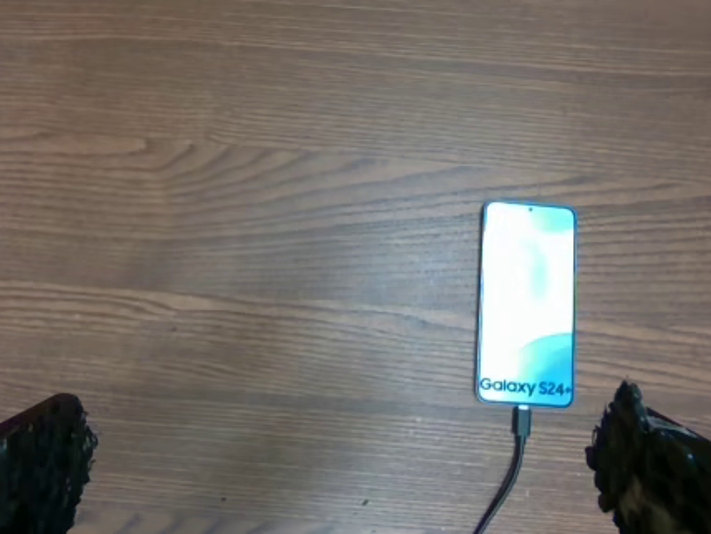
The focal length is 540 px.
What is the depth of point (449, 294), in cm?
42.8
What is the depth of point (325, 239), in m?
0.431
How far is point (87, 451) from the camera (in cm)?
9.7
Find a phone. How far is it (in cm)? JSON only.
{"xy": [526, 324], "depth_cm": 42.0}
